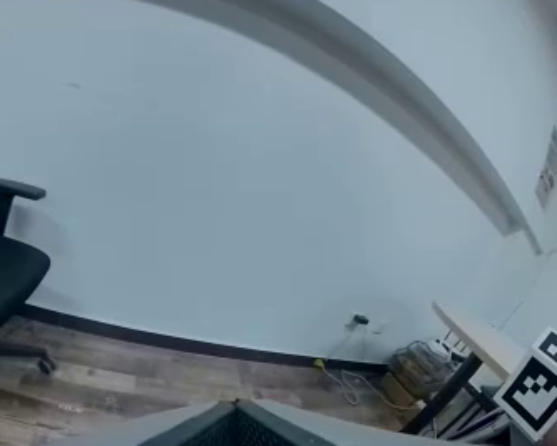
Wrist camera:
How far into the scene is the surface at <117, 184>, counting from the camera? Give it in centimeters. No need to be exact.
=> 79 cm.
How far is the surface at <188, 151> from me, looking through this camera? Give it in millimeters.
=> 846 mm.
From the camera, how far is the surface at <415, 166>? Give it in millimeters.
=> 1184 mm.
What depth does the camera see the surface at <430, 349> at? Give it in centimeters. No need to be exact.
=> 153 cm.
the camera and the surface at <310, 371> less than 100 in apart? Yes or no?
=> Yes.
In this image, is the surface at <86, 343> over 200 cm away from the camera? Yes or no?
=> No.
